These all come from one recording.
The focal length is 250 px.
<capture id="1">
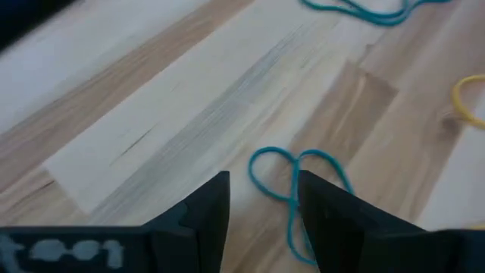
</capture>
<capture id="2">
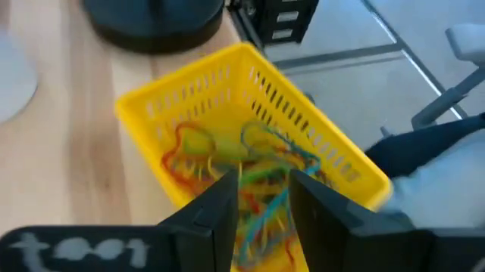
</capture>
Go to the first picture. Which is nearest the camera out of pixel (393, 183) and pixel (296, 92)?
Pixel (393, 183)

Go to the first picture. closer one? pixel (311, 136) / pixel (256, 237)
Pixel (256, 237)

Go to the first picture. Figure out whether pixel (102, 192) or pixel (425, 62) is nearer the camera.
Pixel (102, 192)

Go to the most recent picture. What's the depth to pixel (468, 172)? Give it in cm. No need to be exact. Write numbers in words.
Forty-four centimetres

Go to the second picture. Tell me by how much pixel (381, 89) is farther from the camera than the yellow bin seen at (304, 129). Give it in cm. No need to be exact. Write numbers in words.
One hundred twenty-two centimetres

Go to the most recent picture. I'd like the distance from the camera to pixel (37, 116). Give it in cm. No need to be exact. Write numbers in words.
Twenty centimetres

